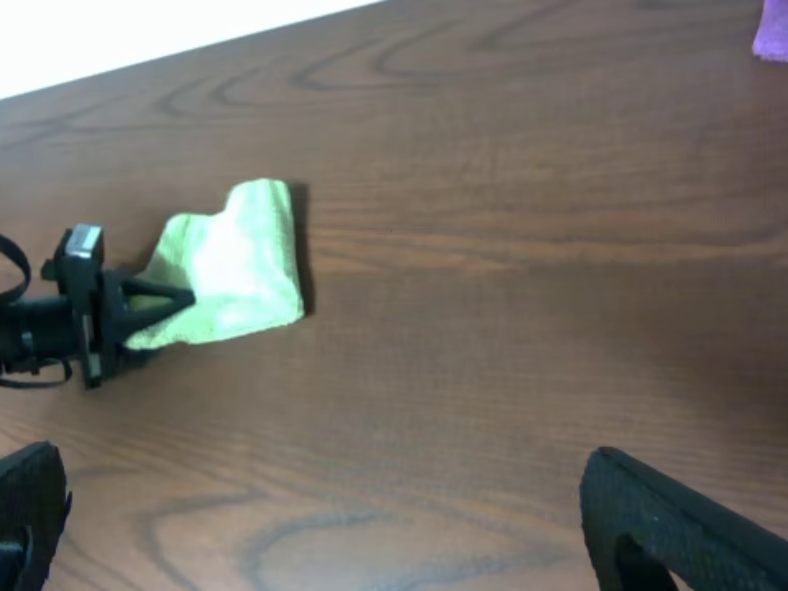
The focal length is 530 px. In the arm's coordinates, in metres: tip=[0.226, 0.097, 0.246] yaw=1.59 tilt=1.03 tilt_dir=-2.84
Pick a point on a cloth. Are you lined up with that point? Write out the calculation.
Cloth: pixel (225, 255)
Spot straight below the gripper: (509, 572)
Offset right in the image ≈ -0.190 m
Offset up in the image ≈ 0.246 m
Image right, in the arm's axes = (cos(yaw), sin(yaw)) = (cos(1.59), sin(1.59)) = (-0.019, 1.000)
Image up, in the arm's axes = (-sin(yaw), cos(yaw)) = (-1.000, -0.019)
Move = offset right × image right + offset up × image up = -0.190 × (-0.019, 1.000) + 0.246 × (-1.000, -0.019) = (-0.242, -0.195) m
Goal = tip + move = (0.226, 0.097) + (-0.242, -0.195) = (-0.016, -0.098) m
Length of the move = √((-0.242)² + (-0.195)²) = 0.311 m
Lined up (within 0.02 m)? 0.311 ≥ 0.02, so no
